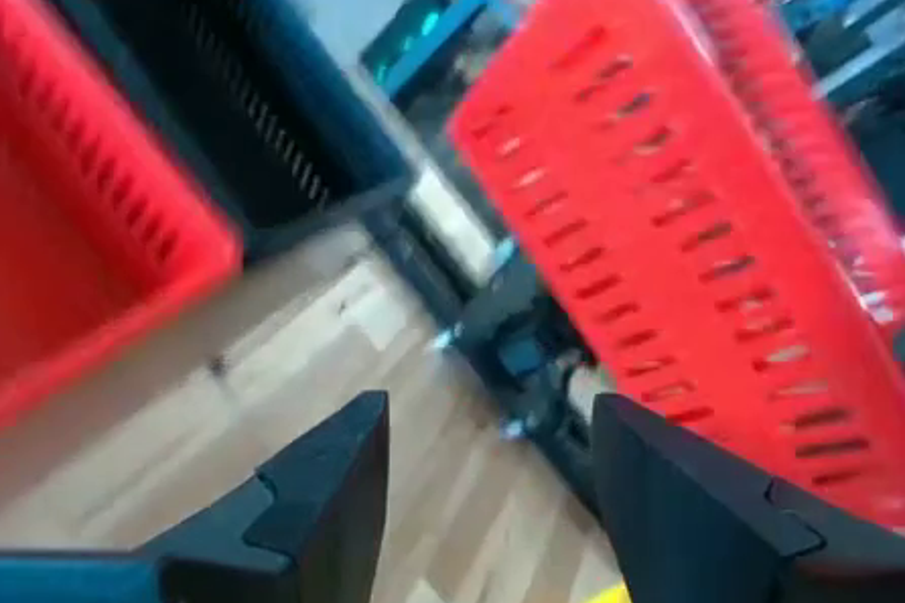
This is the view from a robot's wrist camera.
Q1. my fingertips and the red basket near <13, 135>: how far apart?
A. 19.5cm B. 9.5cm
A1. A.

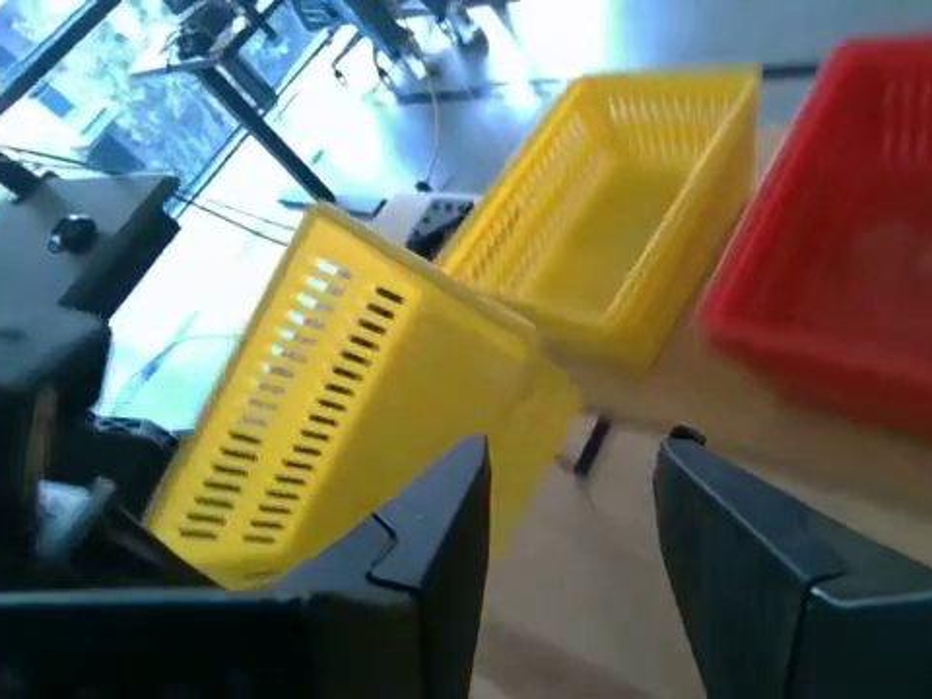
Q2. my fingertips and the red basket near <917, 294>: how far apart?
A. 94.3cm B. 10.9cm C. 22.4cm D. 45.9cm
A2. C.

